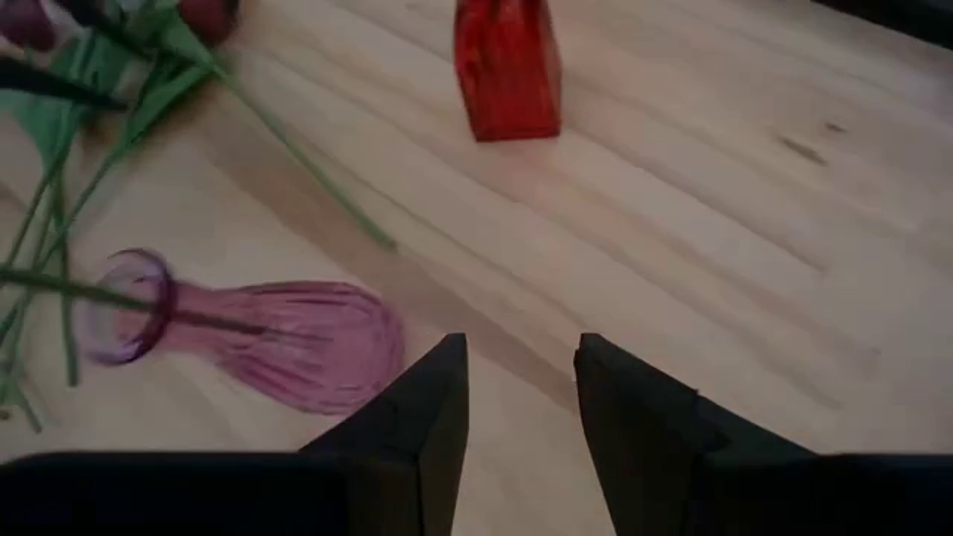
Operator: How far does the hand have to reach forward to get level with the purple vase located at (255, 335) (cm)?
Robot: 15.4 cm forward.
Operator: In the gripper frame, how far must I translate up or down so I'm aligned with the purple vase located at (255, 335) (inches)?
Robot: Go 3.1 in down.
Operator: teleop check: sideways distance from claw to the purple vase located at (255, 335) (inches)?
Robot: Just about 5.6 in left.
